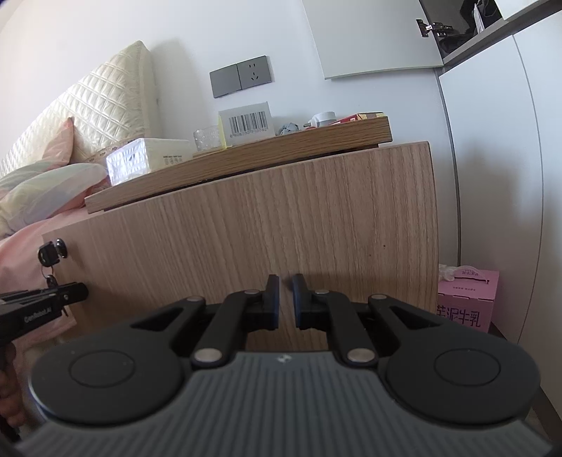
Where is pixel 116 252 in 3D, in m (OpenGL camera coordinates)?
(-0.133, -0.027, -0.174)

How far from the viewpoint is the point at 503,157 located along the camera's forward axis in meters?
0.393

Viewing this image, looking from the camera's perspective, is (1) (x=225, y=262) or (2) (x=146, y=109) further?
(2) (x=146, y=109)

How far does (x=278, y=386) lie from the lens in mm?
47

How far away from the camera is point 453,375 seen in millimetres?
43

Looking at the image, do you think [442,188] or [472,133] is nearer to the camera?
[472,133]

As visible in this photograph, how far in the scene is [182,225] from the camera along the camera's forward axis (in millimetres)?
156

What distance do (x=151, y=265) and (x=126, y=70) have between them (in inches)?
29.27

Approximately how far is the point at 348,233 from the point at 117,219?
0.163 metres

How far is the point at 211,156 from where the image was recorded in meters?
0.258

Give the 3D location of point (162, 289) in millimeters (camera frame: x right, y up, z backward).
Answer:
(-90, -53, -172)

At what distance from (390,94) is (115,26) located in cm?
104.0

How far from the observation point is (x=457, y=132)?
22.49 inches

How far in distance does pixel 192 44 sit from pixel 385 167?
0.811 meters

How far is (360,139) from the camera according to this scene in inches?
9.19

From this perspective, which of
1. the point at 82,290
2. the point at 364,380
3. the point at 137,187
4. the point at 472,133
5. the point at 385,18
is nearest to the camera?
the point at 364,380

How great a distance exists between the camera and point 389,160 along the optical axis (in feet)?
0.428

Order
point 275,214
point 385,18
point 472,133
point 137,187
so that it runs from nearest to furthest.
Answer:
point 275,214 < point 137,187 < point 472,133 < point 385,18

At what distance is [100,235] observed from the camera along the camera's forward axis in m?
0.175

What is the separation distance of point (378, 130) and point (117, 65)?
2.634 ft

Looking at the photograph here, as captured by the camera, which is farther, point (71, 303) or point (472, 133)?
point (472, 133)

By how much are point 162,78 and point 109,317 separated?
0.771 meters

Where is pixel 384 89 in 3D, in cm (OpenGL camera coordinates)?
(27.5, 35.2, -62.1)
